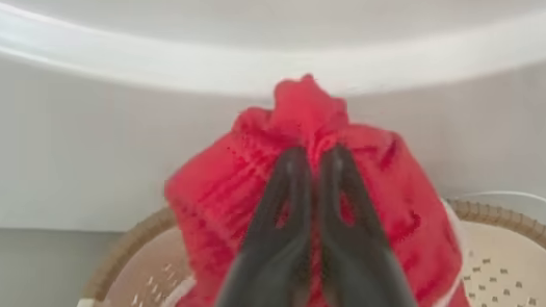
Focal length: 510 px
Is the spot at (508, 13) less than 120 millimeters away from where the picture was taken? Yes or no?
no
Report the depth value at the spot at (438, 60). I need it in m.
0.218 meters
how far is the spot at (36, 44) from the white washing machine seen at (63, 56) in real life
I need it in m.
0.012 meters
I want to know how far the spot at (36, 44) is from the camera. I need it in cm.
21.6 centimeters
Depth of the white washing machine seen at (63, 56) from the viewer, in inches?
8.7 inches
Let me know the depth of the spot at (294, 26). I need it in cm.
21.7 centimeters
